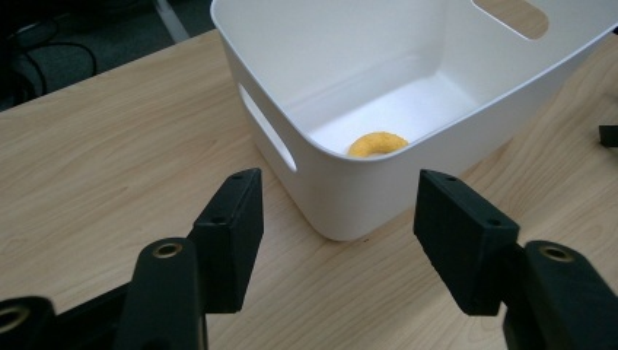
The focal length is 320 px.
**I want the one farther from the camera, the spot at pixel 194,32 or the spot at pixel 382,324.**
the spot at pixel 194,32

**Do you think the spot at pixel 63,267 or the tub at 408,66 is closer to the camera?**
the spot at pixel 63,267

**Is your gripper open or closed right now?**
It is open.

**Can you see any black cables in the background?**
Yes, there are black cables in the background.

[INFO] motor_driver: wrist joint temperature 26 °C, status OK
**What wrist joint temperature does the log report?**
The log reports a wrist joint temperature of 26 °C.

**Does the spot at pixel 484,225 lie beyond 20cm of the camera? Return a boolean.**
false

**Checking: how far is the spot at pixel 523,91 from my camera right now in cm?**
18.4cm

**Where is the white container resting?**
The white container is on a wooden-looking table.

